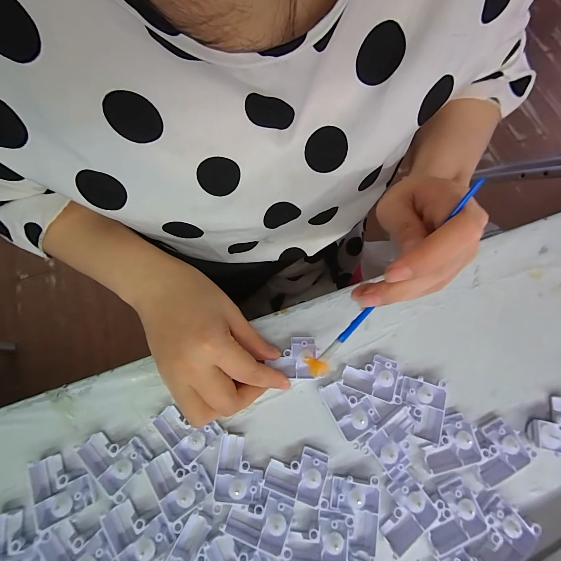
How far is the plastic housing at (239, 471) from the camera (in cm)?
22.1
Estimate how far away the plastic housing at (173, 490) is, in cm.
21.6
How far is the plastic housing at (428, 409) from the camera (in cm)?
24.0
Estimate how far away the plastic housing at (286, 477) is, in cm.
22.1
